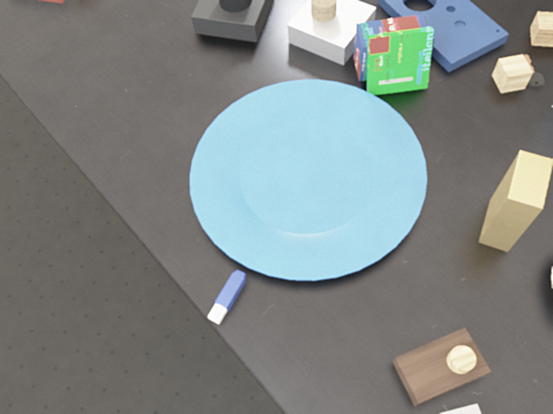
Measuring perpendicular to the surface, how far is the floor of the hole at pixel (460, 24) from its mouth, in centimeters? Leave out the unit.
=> 0.3
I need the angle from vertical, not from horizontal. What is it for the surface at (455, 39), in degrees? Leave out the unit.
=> 90
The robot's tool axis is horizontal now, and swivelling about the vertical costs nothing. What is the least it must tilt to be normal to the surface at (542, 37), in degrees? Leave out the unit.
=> 0
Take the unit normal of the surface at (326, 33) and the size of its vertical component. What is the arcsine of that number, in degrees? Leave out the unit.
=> 90
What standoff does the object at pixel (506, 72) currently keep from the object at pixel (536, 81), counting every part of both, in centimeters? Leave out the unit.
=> 0.6
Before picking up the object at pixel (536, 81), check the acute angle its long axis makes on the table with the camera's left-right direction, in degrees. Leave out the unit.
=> 88
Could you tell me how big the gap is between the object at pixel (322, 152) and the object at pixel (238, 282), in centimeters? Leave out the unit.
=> 0.7
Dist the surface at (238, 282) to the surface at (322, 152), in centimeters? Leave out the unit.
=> 18.0
